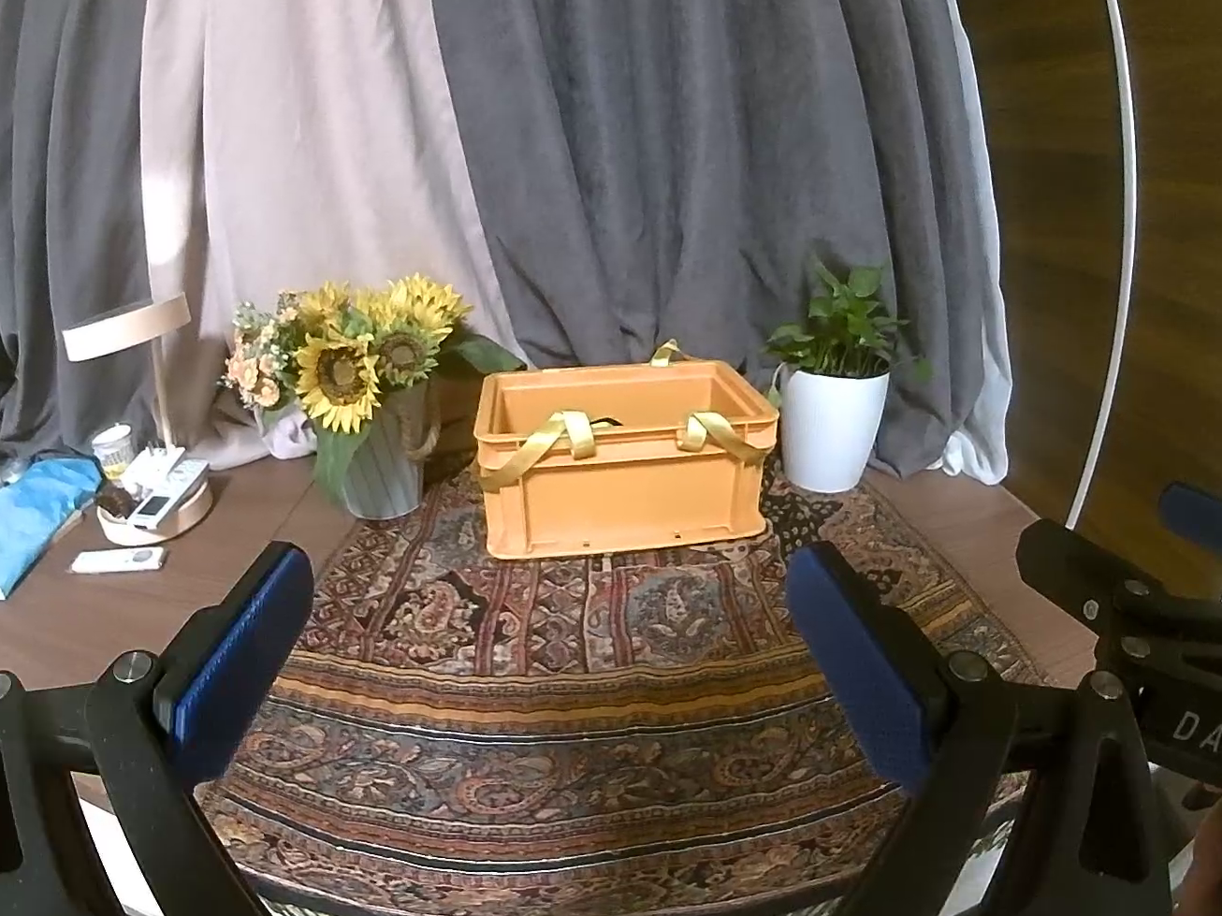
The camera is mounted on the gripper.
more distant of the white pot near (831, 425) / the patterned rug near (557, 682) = the white pot
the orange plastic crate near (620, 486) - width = 292 mm
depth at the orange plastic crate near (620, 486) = 551 mm
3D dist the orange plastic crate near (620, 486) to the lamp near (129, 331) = 572 mm
